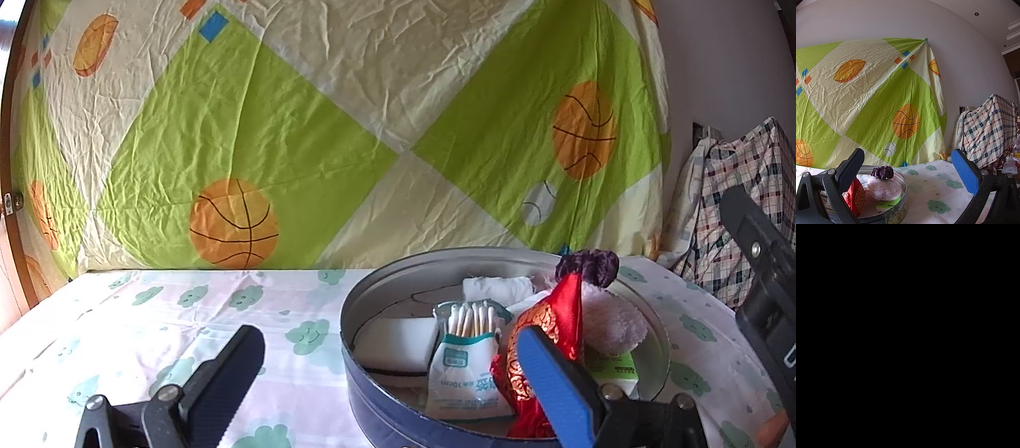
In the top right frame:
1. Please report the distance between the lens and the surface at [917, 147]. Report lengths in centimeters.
49.7cm
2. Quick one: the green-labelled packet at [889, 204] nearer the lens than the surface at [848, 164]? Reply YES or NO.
NO
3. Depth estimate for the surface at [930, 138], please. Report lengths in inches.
19.9in
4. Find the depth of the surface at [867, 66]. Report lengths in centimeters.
44.4cm
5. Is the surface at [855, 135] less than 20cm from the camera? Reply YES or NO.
NO
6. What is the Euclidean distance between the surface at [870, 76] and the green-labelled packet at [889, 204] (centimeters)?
47.9cm
